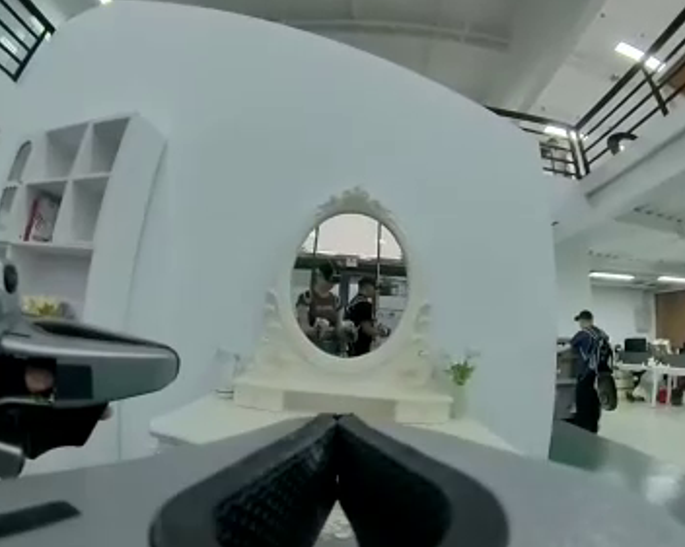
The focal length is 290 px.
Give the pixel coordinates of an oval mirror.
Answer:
(351,287)

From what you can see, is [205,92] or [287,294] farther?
[205,92]

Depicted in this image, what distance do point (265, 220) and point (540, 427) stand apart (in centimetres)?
145.1

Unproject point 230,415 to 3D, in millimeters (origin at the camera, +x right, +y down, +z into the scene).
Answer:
(-347, 444, 827)

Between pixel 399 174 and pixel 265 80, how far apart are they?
872 millimetres

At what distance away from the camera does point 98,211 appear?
113.9cm

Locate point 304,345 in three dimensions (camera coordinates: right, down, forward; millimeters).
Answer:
(-141, 269, 1068)

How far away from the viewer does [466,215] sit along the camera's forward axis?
1173mm

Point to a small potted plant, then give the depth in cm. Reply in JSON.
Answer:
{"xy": [460, 368], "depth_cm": 97.5}

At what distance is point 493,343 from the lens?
1072 mm

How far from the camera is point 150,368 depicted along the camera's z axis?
0.15m

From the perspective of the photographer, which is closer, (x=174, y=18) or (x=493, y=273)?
(x=493, y=273)

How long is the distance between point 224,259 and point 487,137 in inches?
52.76

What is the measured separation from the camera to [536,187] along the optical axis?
122.5cm

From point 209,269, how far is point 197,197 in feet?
1.14

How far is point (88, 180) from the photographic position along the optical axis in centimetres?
101.6

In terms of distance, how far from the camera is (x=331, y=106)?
4.211ft

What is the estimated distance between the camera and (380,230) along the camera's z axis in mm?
1180

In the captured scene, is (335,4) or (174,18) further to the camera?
(335,4)
